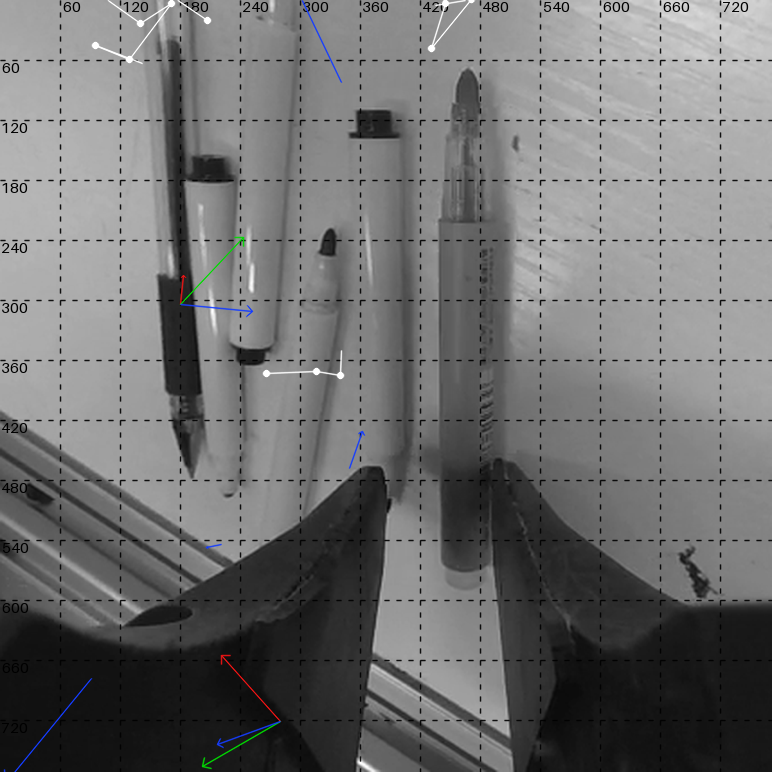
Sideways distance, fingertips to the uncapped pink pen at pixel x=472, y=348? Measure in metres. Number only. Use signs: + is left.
-0.007

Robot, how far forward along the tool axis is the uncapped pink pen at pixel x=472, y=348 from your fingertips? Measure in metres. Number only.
0.014

